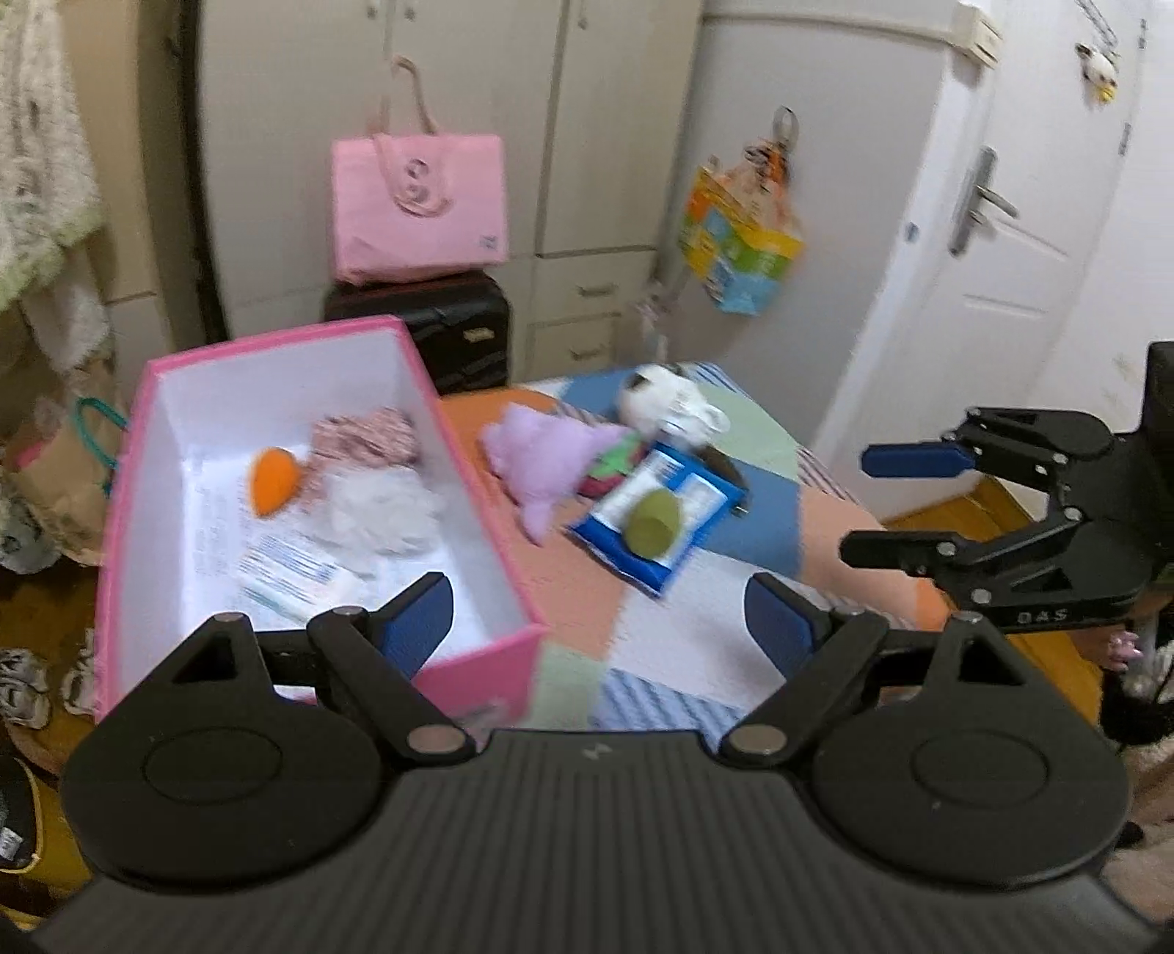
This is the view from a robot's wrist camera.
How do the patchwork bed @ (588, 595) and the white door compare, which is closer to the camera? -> patchwork bed
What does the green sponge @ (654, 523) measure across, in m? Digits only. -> 0.037
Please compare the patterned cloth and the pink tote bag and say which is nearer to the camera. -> patterned cloth
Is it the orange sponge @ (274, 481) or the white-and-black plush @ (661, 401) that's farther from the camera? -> white-and-black plush
